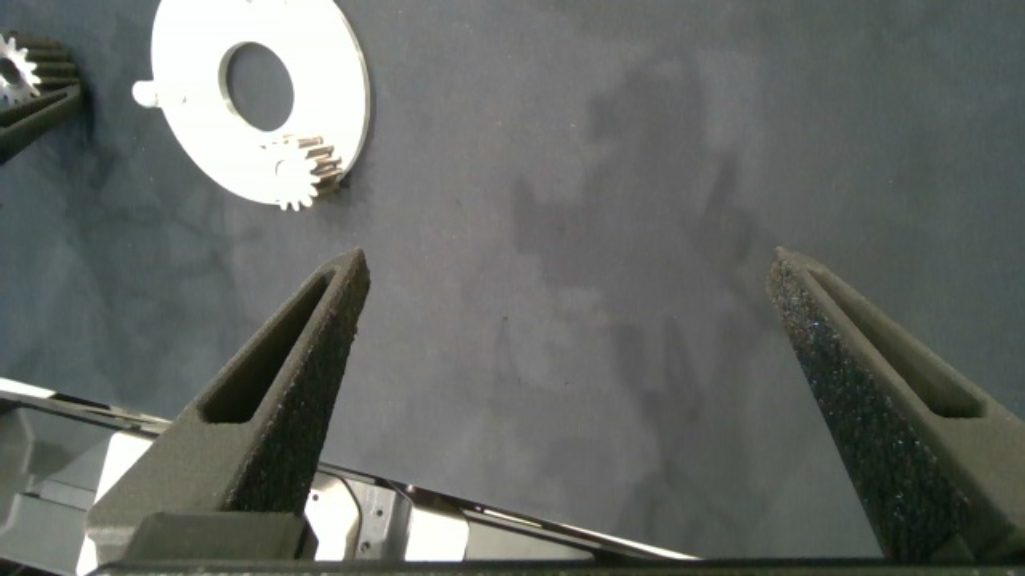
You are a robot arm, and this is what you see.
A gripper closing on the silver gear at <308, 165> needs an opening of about 4cm.
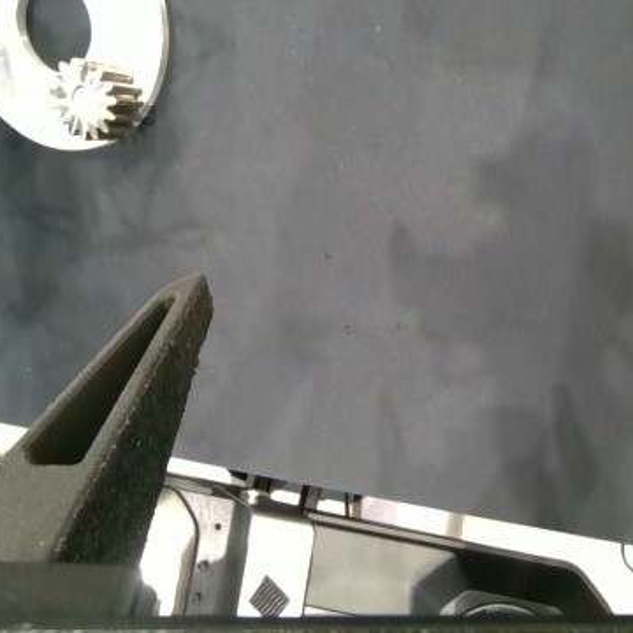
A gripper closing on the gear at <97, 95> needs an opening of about 5cm.
